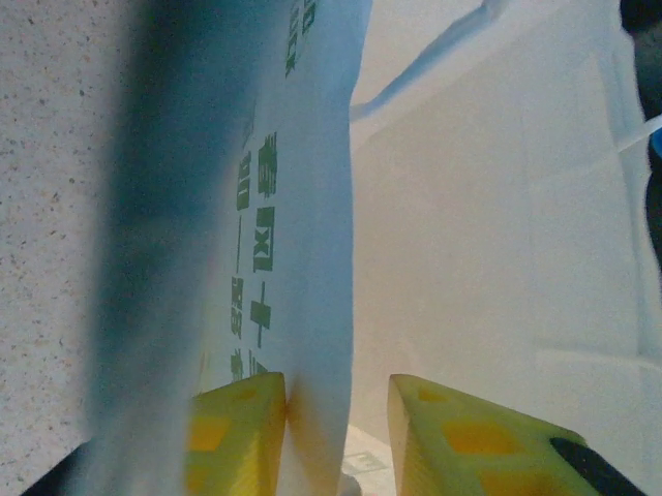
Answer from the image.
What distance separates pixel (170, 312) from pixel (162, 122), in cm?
15.0 cm

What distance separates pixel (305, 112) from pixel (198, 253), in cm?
23.2 cm

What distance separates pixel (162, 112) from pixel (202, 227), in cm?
9.8 cm

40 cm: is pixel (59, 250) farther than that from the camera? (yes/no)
no

